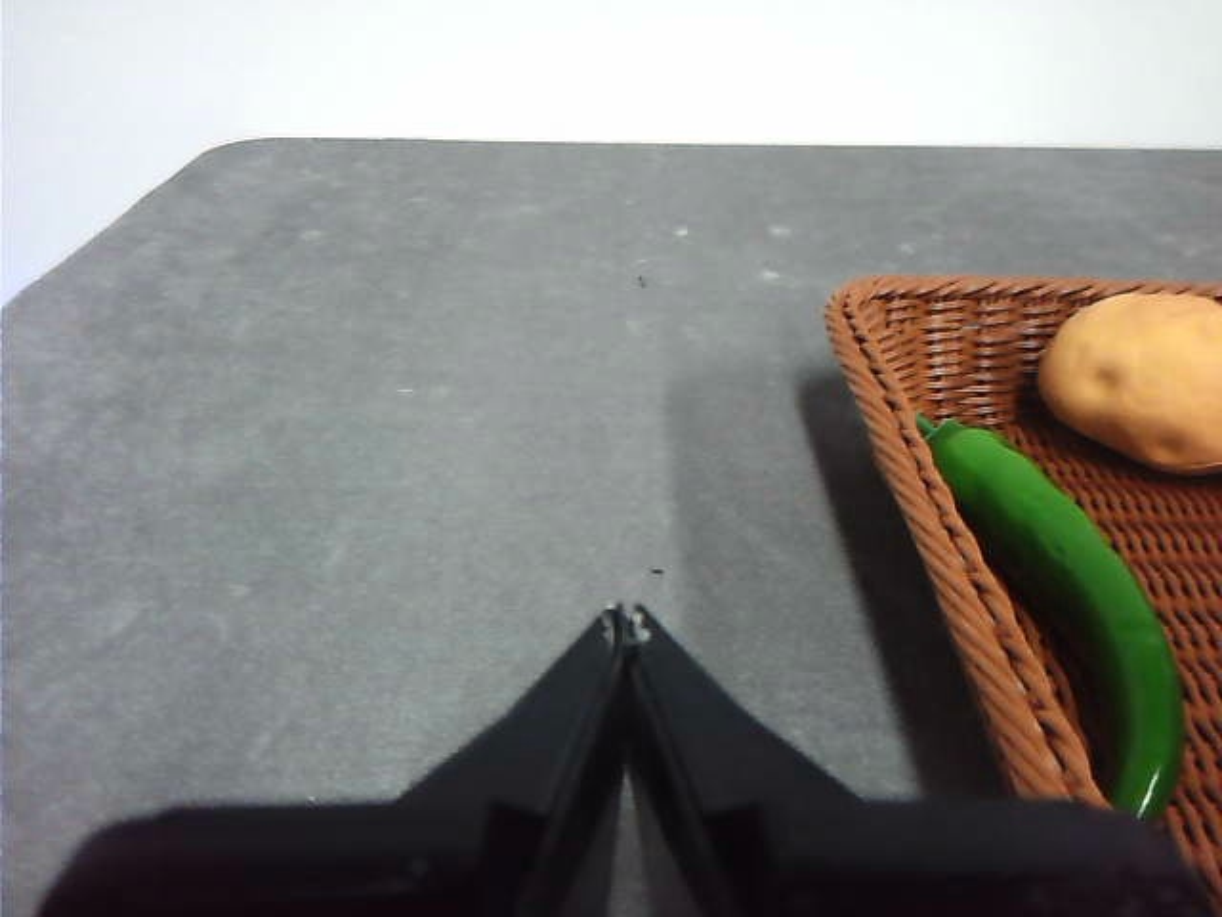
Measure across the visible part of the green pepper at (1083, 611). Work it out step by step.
Real size ≈ 12.6 cm
Endpoints: (992, 432), (1173, 788)
Size in pixels = √((1173 − 992)² + (788 − 432)²) = 399 px
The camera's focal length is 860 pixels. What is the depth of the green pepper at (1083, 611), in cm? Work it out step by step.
Depth = focal length × real size / size in pixels = 860 × 12.6 / 399 = 27.2 cm
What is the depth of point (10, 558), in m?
0.304
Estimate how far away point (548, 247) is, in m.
0.542
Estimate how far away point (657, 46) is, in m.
0.686
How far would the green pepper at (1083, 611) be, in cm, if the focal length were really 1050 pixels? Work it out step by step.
Depth = focal length × real size / size in pixels = 1050 × 12.6 / 399 = 33.2 cm
